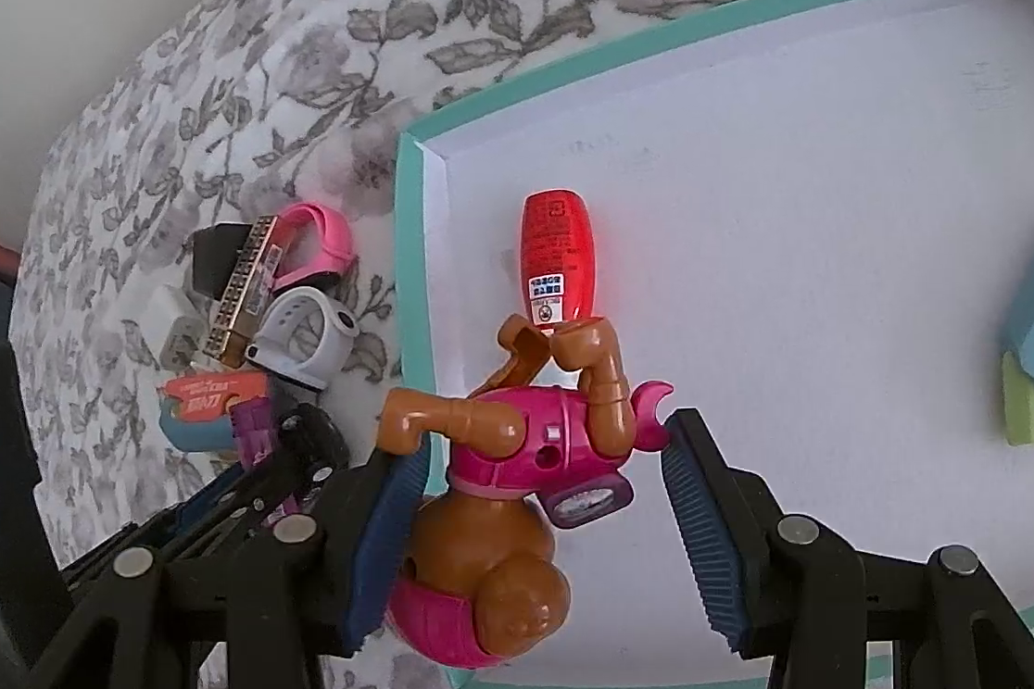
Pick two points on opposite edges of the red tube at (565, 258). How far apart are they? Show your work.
Physical span ≈ 2.7 cm
Edge pixels: (519, 260), (594, 257)
Apparent span = √((594 − 519)² + (260 − 257)²) = 75 px
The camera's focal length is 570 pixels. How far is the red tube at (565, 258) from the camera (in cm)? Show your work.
Distance = focal length × physical span / apparent span = 570 × 2.7 / 75 = 20.5 cm
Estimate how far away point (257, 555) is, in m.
0.067
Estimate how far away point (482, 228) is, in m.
0.239
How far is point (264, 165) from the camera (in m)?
0.321
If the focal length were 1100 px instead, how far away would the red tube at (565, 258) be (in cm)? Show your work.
Distance = focal length × physical span / apparent span = 1100 × 2.7 / 75 = 39.6 cm
